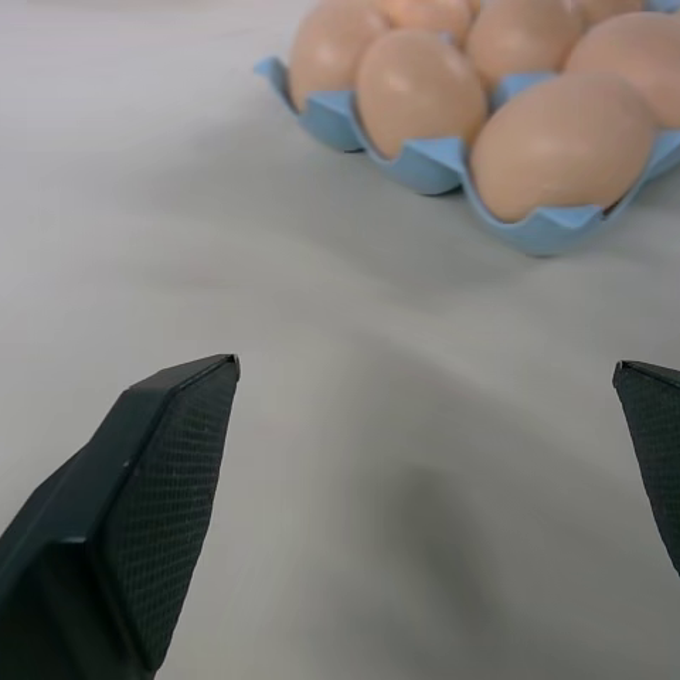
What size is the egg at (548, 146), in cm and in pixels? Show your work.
Real size: about 5.2 cm
Edge pixels: (470, 159), (656, 130)
Apparent size = sqrt((656 - 470)^2 + (159 - 130)^2) = 188 px
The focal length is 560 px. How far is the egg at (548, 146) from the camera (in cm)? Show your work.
Distance = focal length * real size / apparent size = 560 * 5.2 / 188 = 15.5 cm
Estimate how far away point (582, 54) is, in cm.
17.6
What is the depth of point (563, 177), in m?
0.150
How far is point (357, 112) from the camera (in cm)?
17.4
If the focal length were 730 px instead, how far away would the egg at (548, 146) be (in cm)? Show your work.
Distance = focal length * real size / apparent size = 730 * 5.2 / 188 = 20.2 cm
